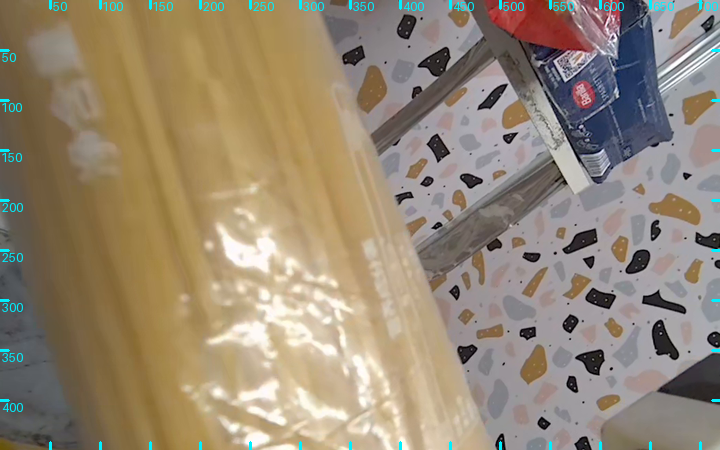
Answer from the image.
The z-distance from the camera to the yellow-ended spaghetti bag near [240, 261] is 7.0 centimeters.
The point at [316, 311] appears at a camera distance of 7.3 centimeters.
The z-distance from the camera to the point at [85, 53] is 7.0 centimeters.
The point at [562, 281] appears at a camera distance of 85.7 centimeters.
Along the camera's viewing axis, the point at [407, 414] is 7.5 centimeters out.
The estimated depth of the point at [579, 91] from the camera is 30.6 centimeters.
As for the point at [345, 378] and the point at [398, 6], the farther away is the point at [398, 6].
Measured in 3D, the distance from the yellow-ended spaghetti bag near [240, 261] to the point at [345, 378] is 2.0 centimeters.
